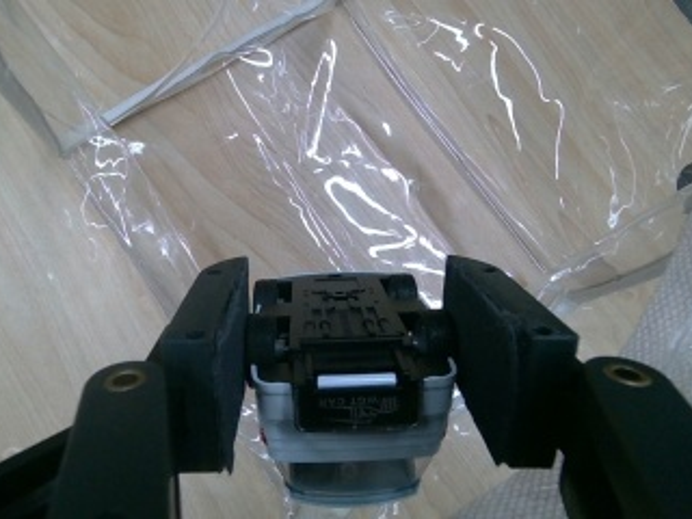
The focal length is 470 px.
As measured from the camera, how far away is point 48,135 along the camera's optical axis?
0.719 feet

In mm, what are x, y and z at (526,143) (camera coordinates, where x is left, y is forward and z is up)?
(-113, 305, 73)

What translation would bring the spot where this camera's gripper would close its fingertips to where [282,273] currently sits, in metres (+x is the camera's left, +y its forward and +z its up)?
(0.035, 0.143, -0.001)

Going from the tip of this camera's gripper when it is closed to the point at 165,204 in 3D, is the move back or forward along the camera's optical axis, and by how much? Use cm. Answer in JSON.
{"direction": "forward", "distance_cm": 13.8}

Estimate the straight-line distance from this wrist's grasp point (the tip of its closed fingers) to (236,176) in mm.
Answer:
170

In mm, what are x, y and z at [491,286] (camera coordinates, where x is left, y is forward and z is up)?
(-27, 90, -5)

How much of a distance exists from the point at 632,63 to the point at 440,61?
0.457ft

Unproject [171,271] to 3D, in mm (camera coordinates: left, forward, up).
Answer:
(93, 244, -6)

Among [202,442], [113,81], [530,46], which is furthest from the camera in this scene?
[530,46]

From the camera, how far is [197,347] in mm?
69

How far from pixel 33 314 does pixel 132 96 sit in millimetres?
130

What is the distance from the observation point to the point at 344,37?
294mm

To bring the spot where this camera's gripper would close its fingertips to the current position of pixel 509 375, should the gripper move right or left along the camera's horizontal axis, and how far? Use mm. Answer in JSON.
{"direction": "right", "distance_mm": 26}

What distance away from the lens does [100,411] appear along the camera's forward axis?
2.28 inches

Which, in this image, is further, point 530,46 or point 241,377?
point 530,46

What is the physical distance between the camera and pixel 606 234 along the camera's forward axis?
0.993ft

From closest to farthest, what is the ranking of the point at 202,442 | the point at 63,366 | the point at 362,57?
the point at 202,442 → the point at 63,366 → the point at 362,57

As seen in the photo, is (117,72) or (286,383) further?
(117,72)

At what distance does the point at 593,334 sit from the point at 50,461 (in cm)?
29.1

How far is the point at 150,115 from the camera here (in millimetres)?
258

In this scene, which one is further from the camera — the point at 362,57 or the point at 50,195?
the point at 362,57

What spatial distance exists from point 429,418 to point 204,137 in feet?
0.73

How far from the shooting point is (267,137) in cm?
27.0

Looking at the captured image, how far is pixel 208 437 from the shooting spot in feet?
0.23

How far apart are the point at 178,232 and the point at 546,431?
0.710 feet

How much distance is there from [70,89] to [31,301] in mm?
121

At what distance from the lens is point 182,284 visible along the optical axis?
0.24 m
